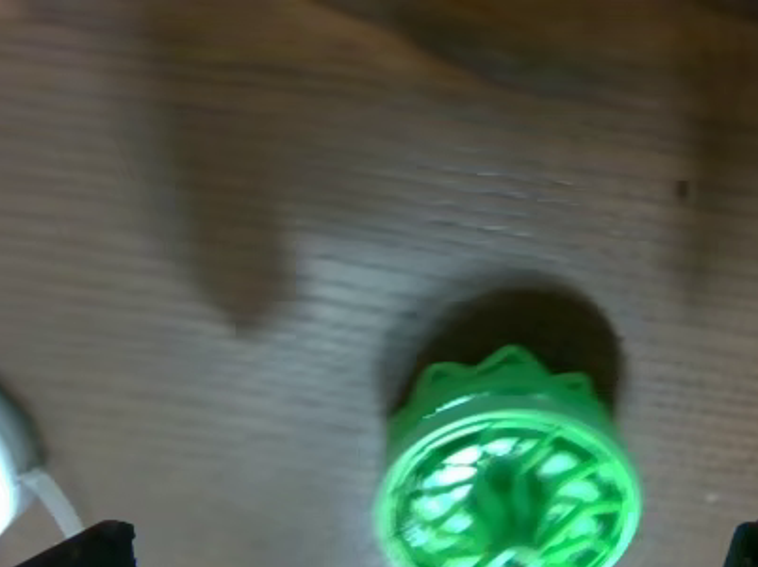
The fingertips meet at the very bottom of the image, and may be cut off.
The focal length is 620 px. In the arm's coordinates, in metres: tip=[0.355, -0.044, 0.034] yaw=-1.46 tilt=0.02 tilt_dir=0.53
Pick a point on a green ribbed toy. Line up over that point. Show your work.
Green ribbed toy: at (511, 502)
Going straight down, the gripper lands at: (417, 478)
Gap right in the picture ≈ 0.016 m
Gap up in the picture ≈ -0.001 m
Picture right, in the arm's axes = (cos(yaw), sin(yaw)) = (cos(-1.46), sin(-1.46)) = (0.111, -0.994)
Picture up, in the arm's axes = (-sin(yaw), cos(yaw)) = (0.994, 0.111)
Move = gap right × picture right + gap up × picture up = 0.016 × (0.111, -0.994) + (-0.001) × (0.994, 0.111) = (0.001, -0.016) m
Target = tip + move = (0.355, -0.044) + (0.001, -0.016) = (0.356, -0.060) m
Length of the move = √(0.001² + (-0.016)²) = 0.016 m
Already lined up (within 0.02 m)? 0.016 < 0.02, so yes
